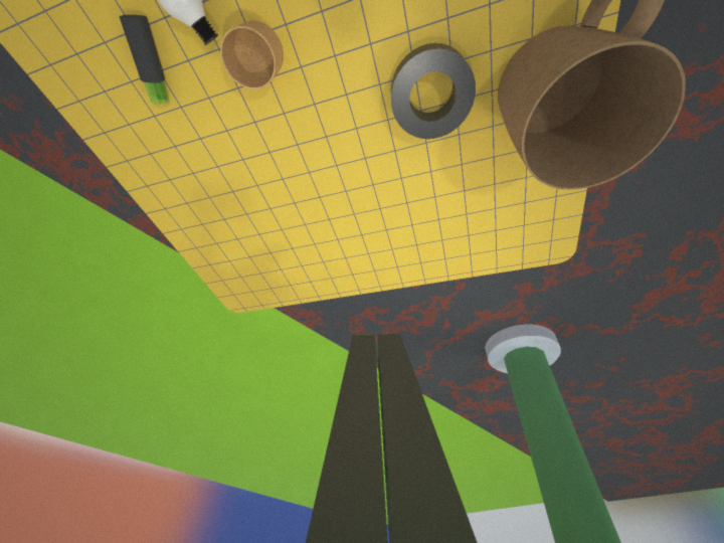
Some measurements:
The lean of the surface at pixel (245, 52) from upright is 90°.
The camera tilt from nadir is 44°.
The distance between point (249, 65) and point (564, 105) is 23.0 cm.
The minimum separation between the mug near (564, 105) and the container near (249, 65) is 15.2 cm.
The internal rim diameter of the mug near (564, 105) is 7.5 cm.
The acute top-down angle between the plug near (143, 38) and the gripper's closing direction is 84°.
